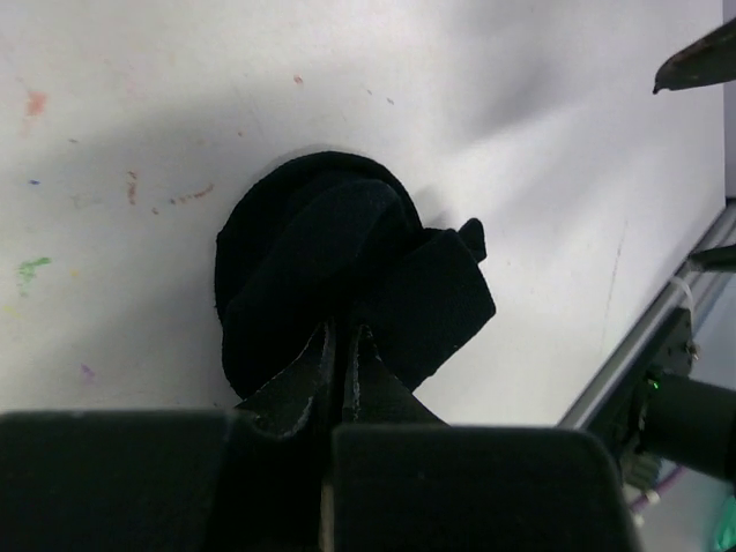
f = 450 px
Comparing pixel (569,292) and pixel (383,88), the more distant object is pixel (569,292).
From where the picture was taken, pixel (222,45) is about 13.1 centimeters away.
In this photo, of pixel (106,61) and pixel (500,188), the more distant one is pixel (500,188).
